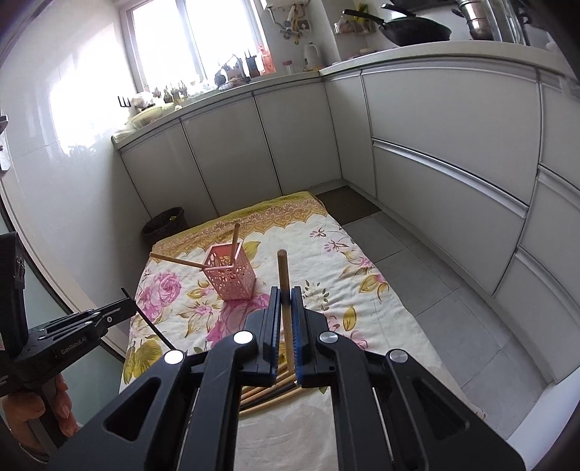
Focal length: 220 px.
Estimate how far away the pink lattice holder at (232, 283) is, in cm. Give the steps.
Real size ≈ 12.4 cm
Edge pixels: (216, 245), (240, 299)
Apparent size = sqrt((240 - 216)^2 + (299 - 245)^2) = 59 px
Distance = focal length * real size / apparent size = 220 * 12.4 / 59 = 46.2 cm
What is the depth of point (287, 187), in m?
1.304
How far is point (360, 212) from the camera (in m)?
1.154
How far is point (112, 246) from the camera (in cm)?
72.2
